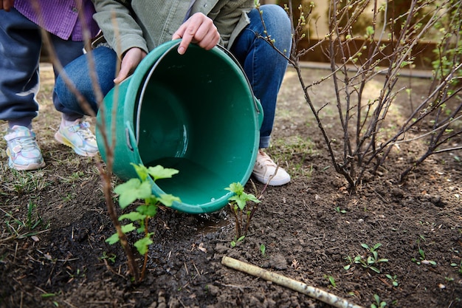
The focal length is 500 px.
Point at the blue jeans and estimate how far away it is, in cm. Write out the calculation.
Position in the image: (243, 49)
Edge pixels: (57, 84), (289, 51)
Size in pixels = √((289 − 57)² + (84 − 51)²) = 234 px
Actual size ≈ 49.8 cm
Depth = focal length × actual size ÷ size in pixels = 500 × 49.8 ÷ 234 = 106.4 cm
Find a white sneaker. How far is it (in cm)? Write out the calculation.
Position in the image: (23, 149)
Edge pixels: (12, 126), (32, 169)
Size in pixels = √((32 − 12)² + (169 − 126)²) = 47 px
Actual size ≈ 10.1 cm
Depth = focal length × actual size ÷ size in pixels = 500 × 10.1 ÷ 47 = 107.4 cm
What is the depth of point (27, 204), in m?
0.965
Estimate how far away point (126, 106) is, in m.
0.816
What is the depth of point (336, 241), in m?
0.939
